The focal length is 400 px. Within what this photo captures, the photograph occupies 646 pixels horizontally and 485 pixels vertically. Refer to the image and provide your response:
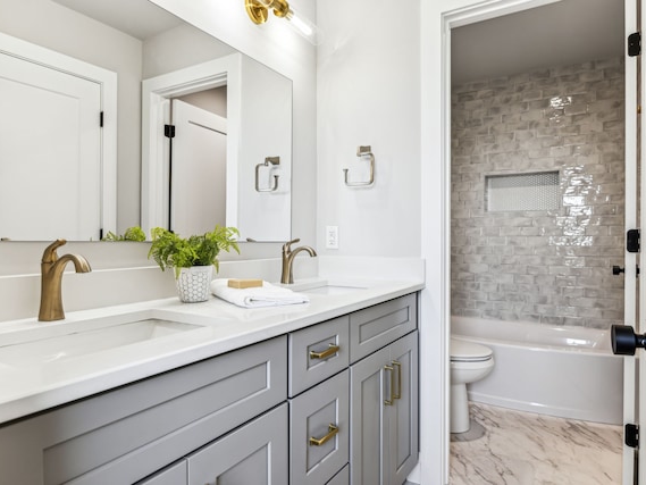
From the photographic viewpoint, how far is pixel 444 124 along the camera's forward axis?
1.83 m

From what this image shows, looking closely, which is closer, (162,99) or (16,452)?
(16,452)

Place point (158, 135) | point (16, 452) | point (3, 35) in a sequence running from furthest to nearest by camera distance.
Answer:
point (158, 135), point (3, 35), point (16, 452)

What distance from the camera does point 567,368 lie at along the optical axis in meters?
2.59

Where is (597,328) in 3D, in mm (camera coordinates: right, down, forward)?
(2165, 679, 3100)

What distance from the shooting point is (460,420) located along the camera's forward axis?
7.89ft

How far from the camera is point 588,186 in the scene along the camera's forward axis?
10.2ft

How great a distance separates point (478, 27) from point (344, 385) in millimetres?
2497

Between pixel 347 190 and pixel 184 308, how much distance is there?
3.69 feet

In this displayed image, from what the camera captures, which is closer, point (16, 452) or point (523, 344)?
point (16, 452)

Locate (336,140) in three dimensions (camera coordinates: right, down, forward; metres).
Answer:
(0.07, -0.54, 2.12)

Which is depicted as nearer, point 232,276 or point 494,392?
point 232,276

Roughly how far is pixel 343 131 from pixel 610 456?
223 centimetres

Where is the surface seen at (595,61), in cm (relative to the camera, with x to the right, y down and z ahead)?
(213, -141, 308)

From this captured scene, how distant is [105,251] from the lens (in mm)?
1243

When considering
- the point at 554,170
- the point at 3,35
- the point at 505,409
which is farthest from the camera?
the point at 554,170

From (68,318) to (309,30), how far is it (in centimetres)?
166

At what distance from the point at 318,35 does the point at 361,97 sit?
1.36ft

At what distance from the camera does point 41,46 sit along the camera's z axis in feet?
3.60

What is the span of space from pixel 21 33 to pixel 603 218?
360 centimetres

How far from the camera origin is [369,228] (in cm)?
201

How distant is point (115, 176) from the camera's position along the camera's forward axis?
4.14ft

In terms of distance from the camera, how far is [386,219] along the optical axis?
6.44ft
